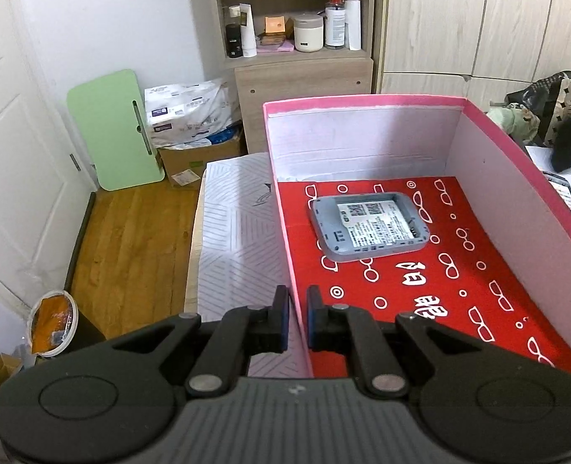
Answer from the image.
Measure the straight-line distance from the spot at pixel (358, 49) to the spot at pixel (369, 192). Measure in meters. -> About 0.903 m, straight-line.
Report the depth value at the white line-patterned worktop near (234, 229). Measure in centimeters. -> Roughly 29.6 cm from the viewpoint.
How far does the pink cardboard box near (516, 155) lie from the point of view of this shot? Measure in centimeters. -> Depth: 20.6 cm.
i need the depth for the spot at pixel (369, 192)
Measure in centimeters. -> Depth: 29.1 cm.
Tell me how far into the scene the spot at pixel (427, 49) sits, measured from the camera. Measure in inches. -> 34.0 in or so.
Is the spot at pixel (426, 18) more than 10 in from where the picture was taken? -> Yes
